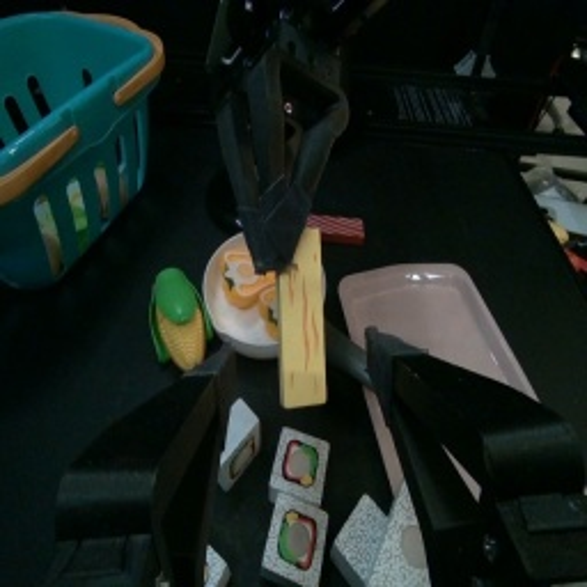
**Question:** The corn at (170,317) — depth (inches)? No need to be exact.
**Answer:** 12 inches

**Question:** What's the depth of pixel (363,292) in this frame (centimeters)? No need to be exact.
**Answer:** 38 centimeters

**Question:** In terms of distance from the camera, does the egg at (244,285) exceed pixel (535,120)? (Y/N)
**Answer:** N

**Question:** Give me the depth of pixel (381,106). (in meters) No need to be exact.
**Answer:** 0.58 meters

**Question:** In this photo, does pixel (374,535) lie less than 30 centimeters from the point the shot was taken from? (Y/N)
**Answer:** Y

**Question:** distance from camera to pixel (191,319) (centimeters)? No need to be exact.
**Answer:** 31 centimeters

